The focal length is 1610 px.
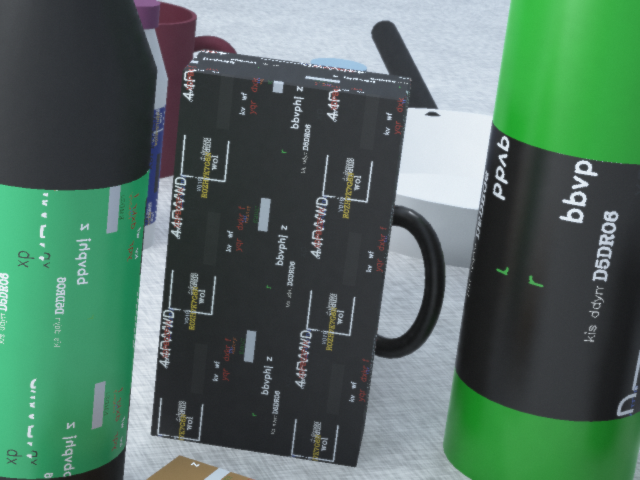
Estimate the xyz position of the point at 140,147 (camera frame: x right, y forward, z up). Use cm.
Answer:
(-6.3, 56.8, 3.3)

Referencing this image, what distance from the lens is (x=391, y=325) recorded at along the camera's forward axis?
878 mm

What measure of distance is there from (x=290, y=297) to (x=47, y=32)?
19.4 centimetres

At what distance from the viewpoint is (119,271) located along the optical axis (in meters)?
0.576

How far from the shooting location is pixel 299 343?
69.5 centimetres

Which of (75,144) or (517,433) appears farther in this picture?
(517,433)

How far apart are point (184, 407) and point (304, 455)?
2.24 inches

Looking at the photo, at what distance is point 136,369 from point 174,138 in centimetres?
32.8

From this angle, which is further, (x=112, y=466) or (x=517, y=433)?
(x=517, y=433)

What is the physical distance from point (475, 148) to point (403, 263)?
212 mm

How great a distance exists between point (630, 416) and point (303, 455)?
14.4cm

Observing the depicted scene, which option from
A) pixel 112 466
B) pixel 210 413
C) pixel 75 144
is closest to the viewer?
pixel 75 144

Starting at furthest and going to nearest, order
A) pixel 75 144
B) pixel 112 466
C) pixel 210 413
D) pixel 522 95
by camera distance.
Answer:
1. pixel 210 413
2. pixel 522 95
3. pixel 112 466
4. pixel 75 144

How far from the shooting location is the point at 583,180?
25.73 inches

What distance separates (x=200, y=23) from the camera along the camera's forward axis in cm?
159.0

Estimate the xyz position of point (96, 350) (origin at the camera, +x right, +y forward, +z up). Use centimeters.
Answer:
(-8.0, 57.9, -4.0)

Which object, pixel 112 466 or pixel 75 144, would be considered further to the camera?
pixel 112 466

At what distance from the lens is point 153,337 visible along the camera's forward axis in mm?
824

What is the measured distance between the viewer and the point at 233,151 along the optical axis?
0.672 m

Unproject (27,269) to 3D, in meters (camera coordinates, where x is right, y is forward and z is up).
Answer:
(-0.101, 0.557, -0.010)

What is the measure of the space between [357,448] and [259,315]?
74mm

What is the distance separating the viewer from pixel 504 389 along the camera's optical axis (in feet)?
2.269

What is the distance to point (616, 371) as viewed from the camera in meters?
0.684
